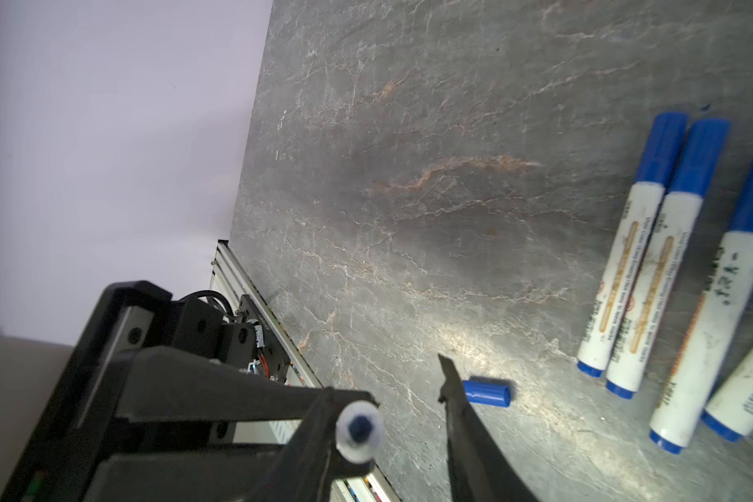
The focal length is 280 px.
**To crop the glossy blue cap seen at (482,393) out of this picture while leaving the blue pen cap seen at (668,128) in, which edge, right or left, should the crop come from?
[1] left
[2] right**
1

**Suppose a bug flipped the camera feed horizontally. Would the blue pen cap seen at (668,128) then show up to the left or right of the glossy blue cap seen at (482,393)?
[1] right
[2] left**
2

